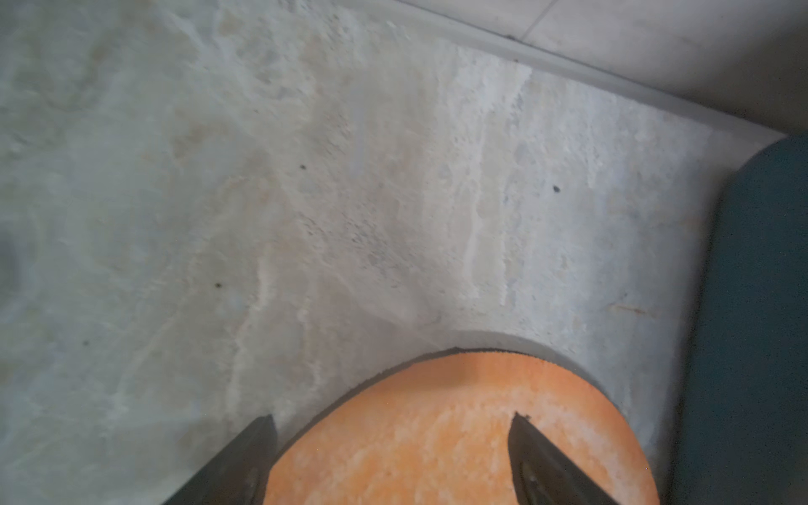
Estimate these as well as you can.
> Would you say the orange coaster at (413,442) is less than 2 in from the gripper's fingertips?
yep
